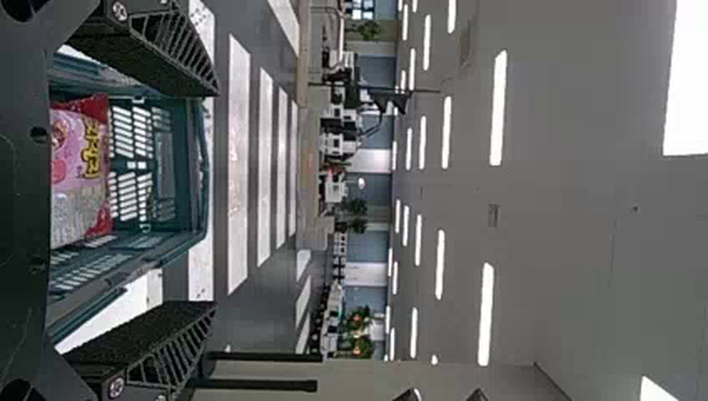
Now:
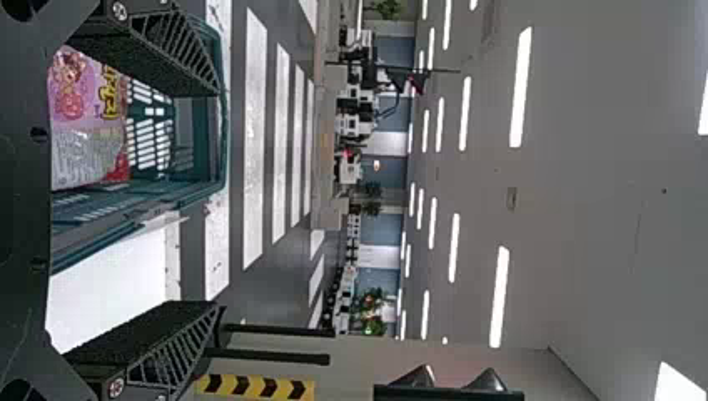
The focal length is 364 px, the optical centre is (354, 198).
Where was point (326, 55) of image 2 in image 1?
[309, 77]
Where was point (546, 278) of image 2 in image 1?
[530, 294]
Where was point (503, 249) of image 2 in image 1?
[488, 266]
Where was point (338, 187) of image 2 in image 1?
[323, 206]
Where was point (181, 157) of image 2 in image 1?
[163, 209]
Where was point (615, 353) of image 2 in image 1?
[599, 368]
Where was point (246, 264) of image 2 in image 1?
[231, 289]
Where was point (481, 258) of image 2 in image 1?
[467, 274]
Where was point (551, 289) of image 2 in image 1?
[536, 305]
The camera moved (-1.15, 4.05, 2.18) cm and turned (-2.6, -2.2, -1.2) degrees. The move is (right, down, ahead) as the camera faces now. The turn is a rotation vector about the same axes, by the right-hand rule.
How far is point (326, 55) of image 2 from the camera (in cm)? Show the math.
In image 1: (309, 77)
Lens distortion: small
Without the rotation = (309, 77) rotated by (2.6, 2.2, 1.2) degrees = (325, 58)
Parallax in y = 58 − 55 = 3 px, too small to triangulate
Estimated depth ≈ 641.0 cm
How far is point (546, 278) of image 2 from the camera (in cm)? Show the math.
In image 1: (530, 294)
Lens distortion: small
Without the rotation = (530, 294) rotated by (2.6, 2.2, 1.2) degrees = (544, 282)
Parallax in y = 282 − 278 = 4 px, too small to triangulate
Estimated depth ≈ 317.1 cm
